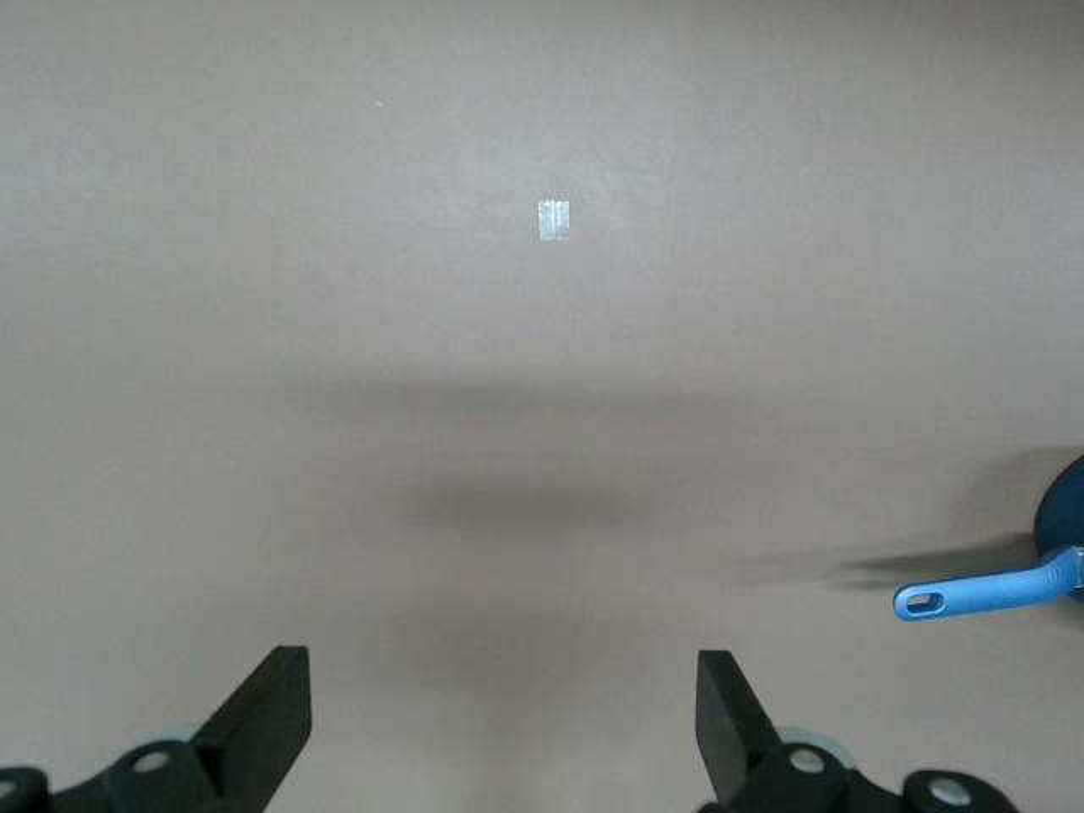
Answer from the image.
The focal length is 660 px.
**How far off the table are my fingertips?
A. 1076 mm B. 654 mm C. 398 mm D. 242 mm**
C. 398 mm

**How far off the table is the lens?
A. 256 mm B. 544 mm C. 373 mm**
B. 544 mm

